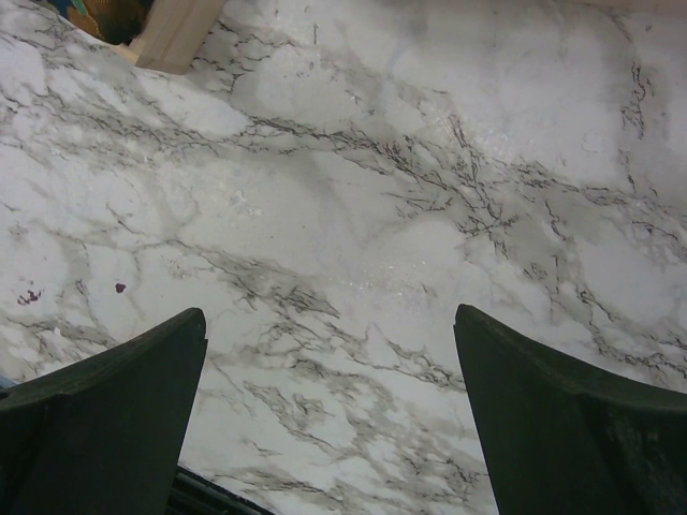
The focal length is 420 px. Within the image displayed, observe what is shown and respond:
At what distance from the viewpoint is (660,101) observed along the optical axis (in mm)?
241

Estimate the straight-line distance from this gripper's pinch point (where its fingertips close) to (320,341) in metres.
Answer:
0.174

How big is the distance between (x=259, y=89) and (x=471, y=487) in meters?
0.344

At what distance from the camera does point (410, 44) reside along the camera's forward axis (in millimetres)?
247

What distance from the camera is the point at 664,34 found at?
0.231 meters

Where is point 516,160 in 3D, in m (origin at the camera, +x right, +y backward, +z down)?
(0.106, -0.260, -0.062)

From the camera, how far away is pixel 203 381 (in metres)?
0.342

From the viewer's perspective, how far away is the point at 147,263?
0.313m

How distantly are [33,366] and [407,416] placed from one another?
32.0cm

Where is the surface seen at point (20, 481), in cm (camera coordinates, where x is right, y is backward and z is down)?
(-5.0, -6.4, 3.4)

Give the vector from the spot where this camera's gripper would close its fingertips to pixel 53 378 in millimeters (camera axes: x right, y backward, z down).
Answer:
(-56, 60, 6)

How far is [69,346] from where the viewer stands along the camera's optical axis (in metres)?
0.347

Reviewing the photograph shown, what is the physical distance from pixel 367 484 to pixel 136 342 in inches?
12.08

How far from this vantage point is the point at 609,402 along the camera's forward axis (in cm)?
6.3

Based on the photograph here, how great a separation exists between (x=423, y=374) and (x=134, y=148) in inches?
10.29

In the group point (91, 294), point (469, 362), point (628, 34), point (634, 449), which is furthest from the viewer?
point (91, 294)

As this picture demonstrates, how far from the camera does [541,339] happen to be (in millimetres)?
296

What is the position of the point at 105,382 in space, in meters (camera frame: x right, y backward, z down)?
(-0.050, -0.086, 0.025)

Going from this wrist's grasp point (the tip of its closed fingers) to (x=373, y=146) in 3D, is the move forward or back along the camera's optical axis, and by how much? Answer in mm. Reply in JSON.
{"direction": "forward", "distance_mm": 119}

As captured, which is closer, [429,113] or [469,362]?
[469,362]

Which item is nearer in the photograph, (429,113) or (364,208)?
(429,113)

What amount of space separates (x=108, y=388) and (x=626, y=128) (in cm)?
28.9

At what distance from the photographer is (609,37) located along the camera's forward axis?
0.234m

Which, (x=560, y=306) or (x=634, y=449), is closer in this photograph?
(x=634, y=449)

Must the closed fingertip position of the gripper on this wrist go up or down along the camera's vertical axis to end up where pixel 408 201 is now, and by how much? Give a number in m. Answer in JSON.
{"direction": "up", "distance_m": 0.058}

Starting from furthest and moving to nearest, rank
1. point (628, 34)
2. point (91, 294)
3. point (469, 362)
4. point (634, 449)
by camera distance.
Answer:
point (91, 294), point (628, 34), point (469, 362), point (634, 449)

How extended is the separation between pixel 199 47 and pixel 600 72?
24.1cm
